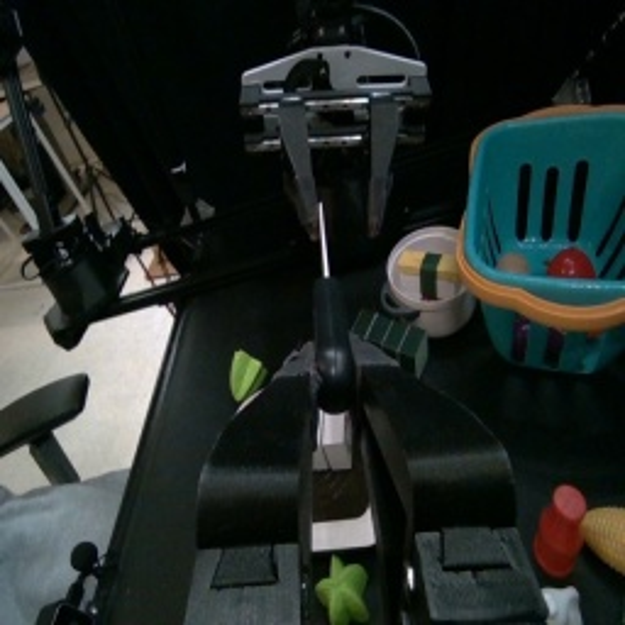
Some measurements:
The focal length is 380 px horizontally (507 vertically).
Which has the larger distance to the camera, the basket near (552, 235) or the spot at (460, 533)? The basket near (552, 235)
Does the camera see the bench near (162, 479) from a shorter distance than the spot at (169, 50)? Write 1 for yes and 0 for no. 1
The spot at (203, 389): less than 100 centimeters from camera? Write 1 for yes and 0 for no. 1
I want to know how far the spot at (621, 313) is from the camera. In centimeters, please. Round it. Roughly 30 centimeters
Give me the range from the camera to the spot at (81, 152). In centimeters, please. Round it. Roughly 314 centimeters
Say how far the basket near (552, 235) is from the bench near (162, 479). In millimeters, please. Roughly 571 millimeters
